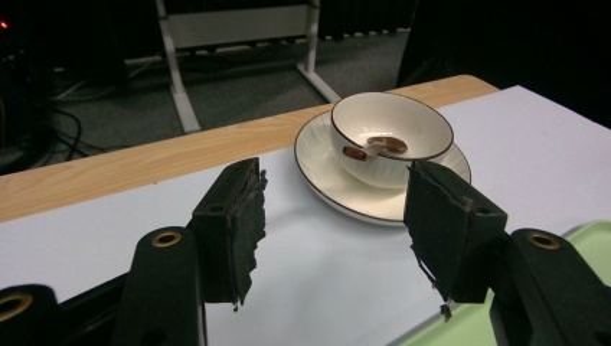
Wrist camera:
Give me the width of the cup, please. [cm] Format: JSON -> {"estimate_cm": 10.9}
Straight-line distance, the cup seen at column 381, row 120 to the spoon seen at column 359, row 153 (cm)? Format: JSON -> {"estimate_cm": 9.4}
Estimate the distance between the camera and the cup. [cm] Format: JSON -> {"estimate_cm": 33.7}
